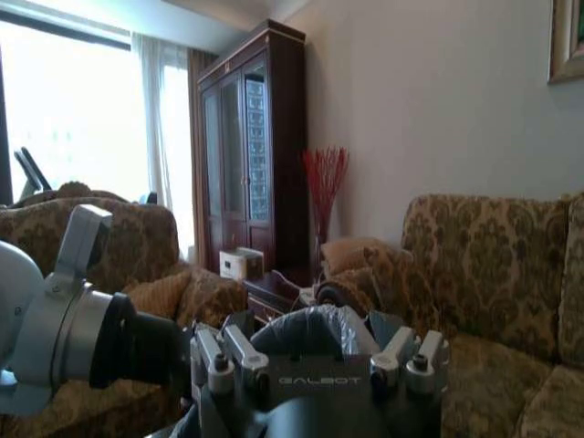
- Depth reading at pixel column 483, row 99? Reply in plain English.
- Estimated at 5.6 ft.
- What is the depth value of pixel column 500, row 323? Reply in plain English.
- 4.5 ft.
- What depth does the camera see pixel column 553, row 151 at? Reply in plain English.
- Roughly 4.9 ft from the viewpoint.
